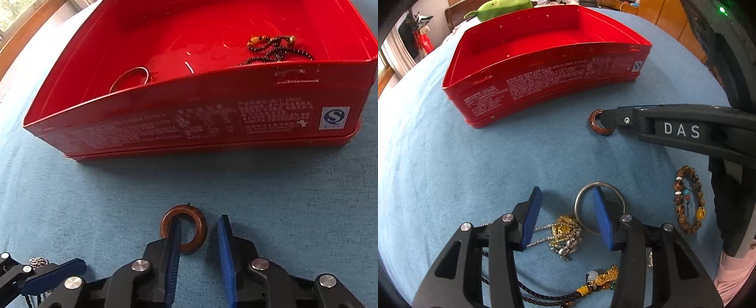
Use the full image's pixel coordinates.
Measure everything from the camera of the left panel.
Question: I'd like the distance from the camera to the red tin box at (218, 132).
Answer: 12.0 cm

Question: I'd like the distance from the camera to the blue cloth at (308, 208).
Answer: 10.5 cm

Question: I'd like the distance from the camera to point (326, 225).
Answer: 9.7 cm

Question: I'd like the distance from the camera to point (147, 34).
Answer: 25.5 cm

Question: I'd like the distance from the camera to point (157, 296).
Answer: 6.5 cm

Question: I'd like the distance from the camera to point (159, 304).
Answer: 6.3 cm

